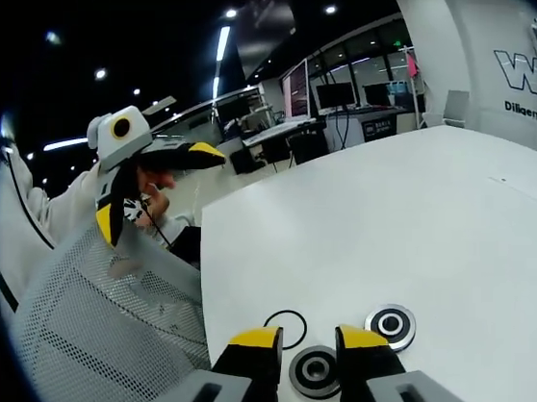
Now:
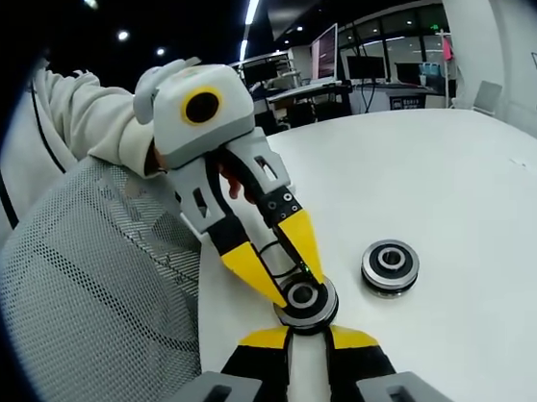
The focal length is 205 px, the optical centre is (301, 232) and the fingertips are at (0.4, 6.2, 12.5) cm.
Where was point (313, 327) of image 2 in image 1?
[327, 395]
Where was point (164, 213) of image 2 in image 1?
[158, 281]
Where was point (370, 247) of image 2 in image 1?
[369, 315]
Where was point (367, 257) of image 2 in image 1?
[368, 325]
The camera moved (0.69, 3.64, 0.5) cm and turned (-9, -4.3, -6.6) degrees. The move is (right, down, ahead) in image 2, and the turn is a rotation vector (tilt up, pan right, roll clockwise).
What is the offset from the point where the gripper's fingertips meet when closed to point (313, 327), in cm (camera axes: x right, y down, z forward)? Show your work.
In image 1: (327, 395)
Lens distortion: too large to triangulate
Depth: about 11.3 cm
Right of the camera: about 0.7 cm
Down from the camera: about 5.7 cm
From the fingertips = (right, down, depth) - fingertips = (0.7, 5.7, 11.3) - (0.4, 6.2, 12.5) = (0.3, -0.5, -1.2) cm
Is that point where the fingertips would close? yes
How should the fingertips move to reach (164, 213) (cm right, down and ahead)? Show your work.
In image 1: (158, 281)
Lens distortion: too large to triangulate
Depth: about 24.5 cm
Right of the camera: about -19.8 cm
Down from the camera: about -2.7 cm
From the fingertips = (right, down, depth) - fingertips = (-19.8, -2.7, 24.5) - (0.4, 6.2, 12.5) = (-20.2, -8.9, 12.0) cm
Is that point where the fingertips would close? no
